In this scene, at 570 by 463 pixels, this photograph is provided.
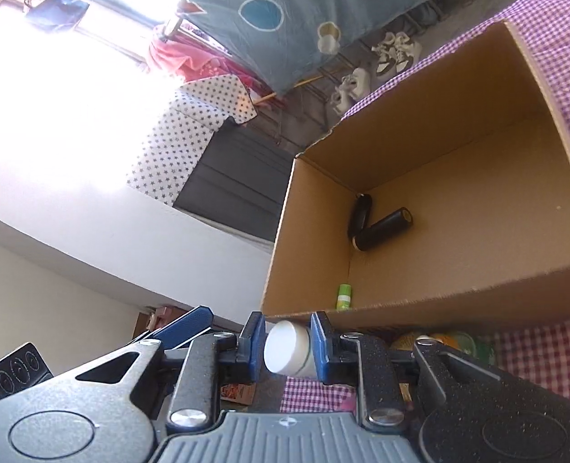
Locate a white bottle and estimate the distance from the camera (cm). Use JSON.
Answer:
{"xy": [288, 349], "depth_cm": 27.8}

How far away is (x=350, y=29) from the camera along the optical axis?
4.384 ft

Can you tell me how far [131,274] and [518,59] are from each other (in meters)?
0.987

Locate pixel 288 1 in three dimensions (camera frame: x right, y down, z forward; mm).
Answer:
(12, -1033, 1271)

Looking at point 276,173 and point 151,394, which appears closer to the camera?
point 151,394

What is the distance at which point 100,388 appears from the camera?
6.0 cm

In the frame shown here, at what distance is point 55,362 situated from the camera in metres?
1.115

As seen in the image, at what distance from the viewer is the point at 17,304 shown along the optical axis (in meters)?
1.081

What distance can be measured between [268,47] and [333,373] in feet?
5.675

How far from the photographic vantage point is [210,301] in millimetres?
1034

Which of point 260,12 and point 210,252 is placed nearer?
point 210,252

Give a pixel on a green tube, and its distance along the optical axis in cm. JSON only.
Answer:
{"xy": [343, 296], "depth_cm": 38.3}

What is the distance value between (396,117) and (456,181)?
0.090 metres

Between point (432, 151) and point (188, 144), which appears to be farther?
point (188, 144)

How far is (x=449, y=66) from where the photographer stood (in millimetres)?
244

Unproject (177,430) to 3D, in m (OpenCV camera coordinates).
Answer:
(-0.020, 0.037, 0.053)

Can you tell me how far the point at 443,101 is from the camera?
0.913ft

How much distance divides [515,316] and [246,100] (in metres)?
1.357

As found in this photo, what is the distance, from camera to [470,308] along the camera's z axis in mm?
178
